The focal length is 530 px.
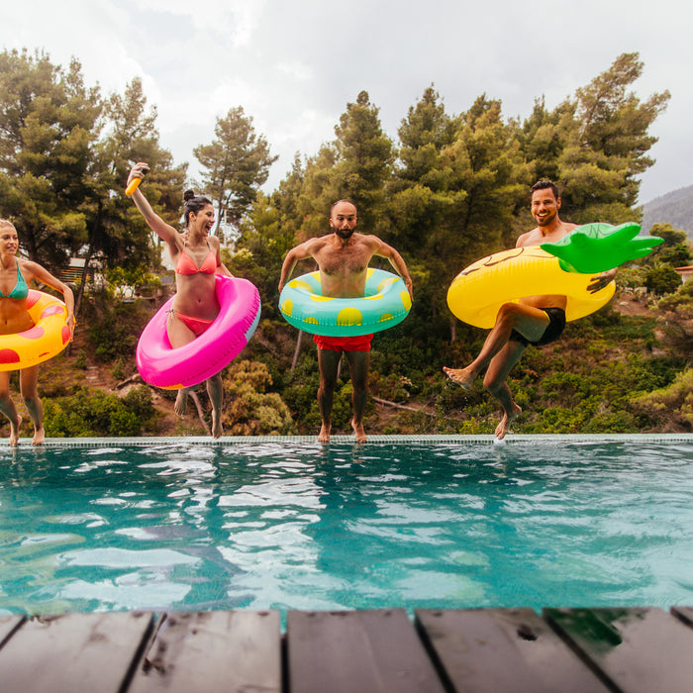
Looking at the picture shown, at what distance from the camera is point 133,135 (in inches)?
743

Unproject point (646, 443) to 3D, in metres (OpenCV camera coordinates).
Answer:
(3.63, 1.17, 6.46)

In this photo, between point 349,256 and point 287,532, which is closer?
point 287,532

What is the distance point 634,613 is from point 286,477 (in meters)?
3.30

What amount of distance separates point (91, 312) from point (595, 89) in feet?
69.6

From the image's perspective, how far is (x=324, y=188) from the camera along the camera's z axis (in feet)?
51.8

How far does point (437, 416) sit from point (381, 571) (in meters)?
12.2

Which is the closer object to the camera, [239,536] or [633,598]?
[633,598]

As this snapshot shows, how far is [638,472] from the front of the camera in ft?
14.8

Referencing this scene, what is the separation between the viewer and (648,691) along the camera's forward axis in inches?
41.6

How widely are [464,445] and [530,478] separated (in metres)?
2.16

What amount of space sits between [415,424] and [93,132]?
1388 centimetres

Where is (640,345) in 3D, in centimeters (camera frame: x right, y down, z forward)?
(940, -5, 1714)

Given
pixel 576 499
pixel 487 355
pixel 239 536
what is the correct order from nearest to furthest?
pixel 239 536, pixel 576 499, pixel 487 355

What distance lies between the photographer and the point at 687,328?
13.8 meters

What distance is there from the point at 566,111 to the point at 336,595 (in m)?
25.1

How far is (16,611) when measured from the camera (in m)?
1.96

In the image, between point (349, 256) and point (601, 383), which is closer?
point (349, 256)

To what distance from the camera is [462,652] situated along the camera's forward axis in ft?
3.87

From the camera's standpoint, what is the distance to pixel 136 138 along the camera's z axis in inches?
720

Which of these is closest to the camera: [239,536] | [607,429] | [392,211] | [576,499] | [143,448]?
[239,536]

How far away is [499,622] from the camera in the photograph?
129cm

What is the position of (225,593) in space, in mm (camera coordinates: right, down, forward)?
(-475, 967, 2094)
